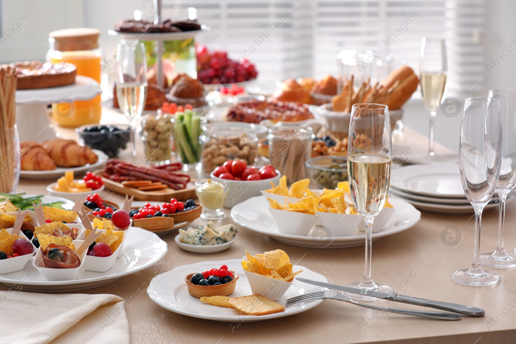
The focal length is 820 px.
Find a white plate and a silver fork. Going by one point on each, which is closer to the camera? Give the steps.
White plate: at (319, 234), depth ≈ 110.6 cm
Silver fork: at (386, 309), depth ≈ 90.6 cm
Comparison: 90.6 < 110.6
Answer: silver fork
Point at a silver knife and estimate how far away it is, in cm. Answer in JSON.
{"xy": [402, 299], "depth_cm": 90.0}
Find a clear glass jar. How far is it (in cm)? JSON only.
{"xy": [85, 66], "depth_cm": 188.4}
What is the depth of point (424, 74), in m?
1.542
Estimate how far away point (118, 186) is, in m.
1.324
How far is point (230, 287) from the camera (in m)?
0.931
